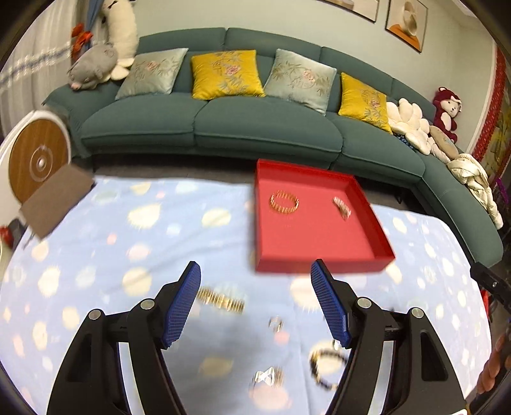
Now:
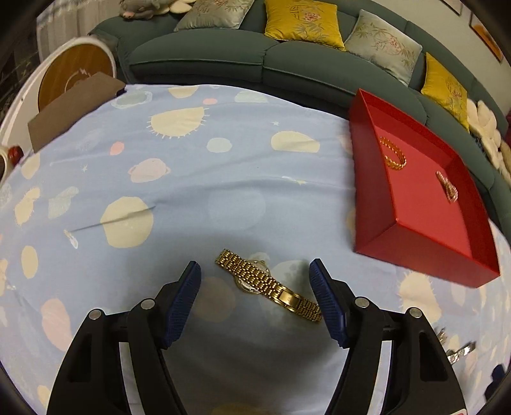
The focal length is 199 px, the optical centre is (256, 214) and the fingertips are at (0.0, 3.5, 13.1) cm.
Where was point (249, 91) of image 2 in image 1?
[184, 180]
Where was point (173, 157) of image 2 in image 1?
[150, 242]
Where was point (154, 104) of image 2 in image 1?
[123, 200]
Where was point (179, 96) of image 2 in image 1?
[139, 193]
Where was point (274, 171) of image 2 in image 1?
[206, 240]
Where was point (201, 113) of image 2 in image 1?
[158, 208]
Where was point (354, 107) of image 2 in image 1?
[256, 173]
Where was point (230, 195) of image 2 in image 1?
[186, 259]
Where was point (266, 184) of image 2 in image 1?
[202, 249]
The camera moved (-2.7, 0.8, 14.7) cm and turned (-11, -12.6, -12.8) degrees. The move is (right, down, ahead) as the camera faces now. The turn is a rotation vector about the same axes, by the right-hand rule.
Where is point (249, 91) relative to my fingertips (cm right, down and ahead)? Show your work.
Match in image 1: (184, 180)
Lens distortion: too large to triangulate
Estimated depth ≈ 24.1 cm
Right of the camera ≈ -1.0 cm
Down from the camera ≈ -17.4 cm
From the fingertips = (right, down, depth) − fingertips = (-1.0, -17.4, 24.1) − (0.0, 3.5, 13.1) = (-1.0, -20.9, 11.0) cm
Between the fingers? no
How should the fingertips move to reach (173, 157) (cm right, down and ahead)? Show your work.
Match in image 1: (150, 242)
Lens distortion: too large to triangulate
Estimated depth ≈ 16.5 cm
Right of the camera ≈ -7.6 cm
Down from the camera ≈ -5.2 cm
From the fingertips = (right, down, depth) − fingertips = (-7.6, -5.2, 16.5) − (0.0, 3.5, 13.1) = (-7.6, -8.7, 3.4) cm
Between the fingers? no
